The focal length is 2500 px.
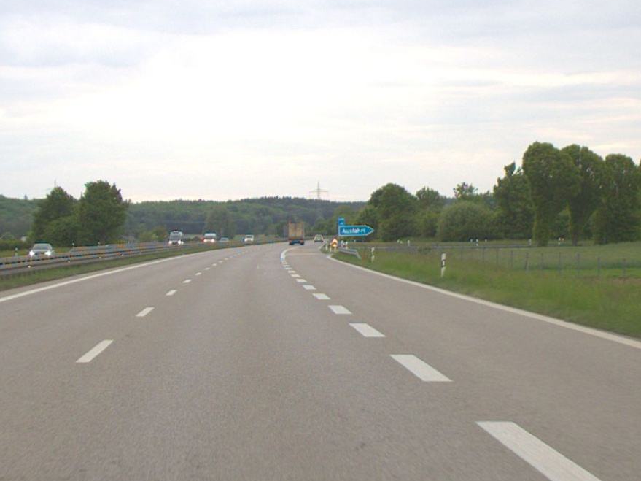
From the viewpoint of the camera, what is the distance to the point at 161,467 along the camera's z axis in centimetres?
1659

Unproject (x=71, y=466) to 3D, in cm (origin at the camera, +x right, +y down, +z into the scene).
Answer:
(-165, 150, 1657)

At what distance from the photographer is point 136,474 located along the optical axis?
53.1 feet

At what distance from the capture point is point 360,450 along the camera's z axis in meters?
18.1

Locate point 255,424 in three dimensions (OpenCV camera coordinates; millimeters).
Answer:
(-528, 1479, 20207)

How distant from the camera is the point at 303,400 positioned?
920 inches

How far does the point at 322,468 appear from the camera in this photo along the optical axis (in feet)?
54.3

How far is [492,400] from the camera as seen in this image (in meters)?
23.4

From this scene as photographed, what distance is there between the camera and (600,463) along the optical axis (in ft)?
55.8

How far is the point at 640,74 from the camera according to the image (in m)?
37.4

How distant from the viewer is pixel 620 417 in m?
21.2

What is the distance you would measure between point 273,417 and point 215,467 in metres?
4.49

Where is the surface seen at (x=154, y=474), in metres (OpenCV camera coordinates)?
(-1.08, 1.51, 16.19)

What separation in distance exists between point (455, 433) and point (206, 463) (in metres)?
3.29

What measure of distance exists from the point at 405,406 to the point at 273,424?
282 centimetres
